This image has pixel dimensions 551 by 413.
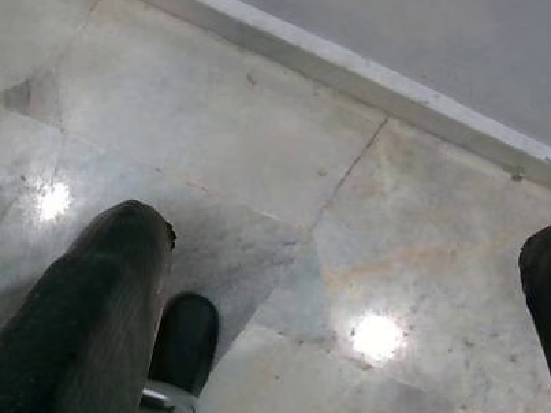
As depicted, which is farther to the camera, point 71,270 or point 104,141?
point 104,141

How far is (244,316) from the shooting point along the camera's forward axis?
2.095 feet

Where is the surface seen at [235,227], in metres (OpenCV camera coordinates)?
(-0.045, 0.025, 0.639)

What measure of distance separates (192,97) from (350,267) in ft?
0.876

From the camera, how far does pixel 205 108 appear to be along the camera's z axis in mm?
637

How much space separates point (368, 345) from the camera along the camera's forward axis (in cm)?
63.9

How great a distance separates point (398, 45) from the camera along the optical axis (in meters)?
0.487

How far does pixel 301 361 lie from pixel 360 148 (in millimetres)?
257

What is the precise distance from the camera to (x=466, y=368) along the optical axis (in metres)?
0.640

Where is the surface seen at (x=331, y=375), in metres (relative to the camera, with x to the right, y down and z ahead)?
(0.065, 0.198, 0.640)

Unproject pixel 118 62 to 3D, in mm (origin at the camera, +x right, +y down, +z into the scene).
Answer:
(-178, -163, 637)

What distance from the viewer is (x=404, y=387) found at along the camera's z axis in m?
0.640

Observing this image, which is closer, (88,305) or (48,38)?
(88,305)

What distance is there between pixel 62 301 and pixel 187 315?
557mm

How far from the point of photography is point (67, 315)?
6.6cm

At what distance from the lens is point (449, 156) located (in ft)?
2.096

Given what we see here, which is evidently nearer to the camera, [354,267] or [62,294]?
[62,294]

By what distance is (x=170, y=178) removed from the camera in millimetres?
638

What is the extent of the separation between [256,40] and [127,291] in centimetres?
55.3

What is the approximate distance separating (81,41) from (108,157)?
13.5 centimetres

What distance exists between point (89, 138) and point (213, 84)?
0.507ft
